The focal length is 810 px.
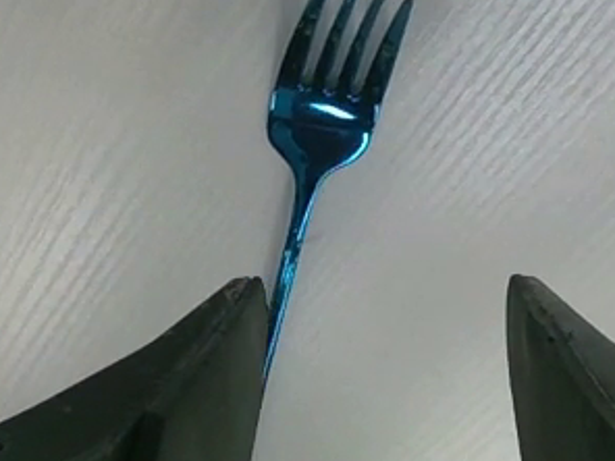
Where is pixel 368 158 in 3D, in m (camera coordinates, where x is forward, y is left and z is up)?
(0.189, -0.015, 0.017)

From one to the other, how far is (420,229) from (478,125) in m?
0.033

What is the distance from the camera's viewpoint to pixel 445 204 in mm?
198

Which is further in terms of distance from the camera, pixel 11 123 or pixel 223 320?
pixel 11 123

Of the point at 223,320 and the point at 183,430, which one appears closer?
the point at 183,430

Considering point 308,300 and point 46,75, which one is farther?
point 308,300

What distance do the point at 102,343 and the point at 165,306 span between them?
0.082 ft

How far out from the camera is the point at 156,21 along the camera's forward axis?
0.168 meters

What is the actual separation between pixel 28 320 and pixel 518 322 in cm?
14.8

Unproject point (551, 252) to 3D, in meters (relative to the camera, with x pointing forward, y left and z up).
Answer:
(0.206, -0.063, -0.006)

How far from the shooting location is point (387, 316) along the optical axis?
0.225 metres

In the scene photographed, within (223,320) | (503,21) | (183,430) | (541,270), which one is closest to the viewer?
(183,430)

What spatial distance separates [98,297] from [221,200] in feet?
0.162

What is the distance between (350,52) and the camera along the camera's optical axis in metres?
0.169

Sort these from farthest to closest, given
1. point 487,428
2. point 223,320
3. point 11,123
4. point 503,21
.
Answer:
point 487,428 → point 11,123 → point 503,21 → point 223,320

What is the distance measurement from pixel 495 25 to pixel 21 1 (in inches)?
3.82

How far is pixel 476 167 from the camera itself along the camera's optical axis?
0.190 m

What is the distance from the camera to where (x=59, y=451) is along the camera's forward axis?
7.5 centimetres

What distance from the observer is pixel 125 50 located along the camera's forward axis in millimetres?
173

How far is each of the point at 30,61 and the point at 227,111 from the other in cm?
4.3

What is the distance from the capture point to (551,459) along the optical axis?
4.19 inches

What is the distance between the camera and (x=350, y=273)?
0.214 meters

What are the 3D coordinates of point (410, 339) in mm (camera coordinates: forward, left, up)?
(230, -29, -31)
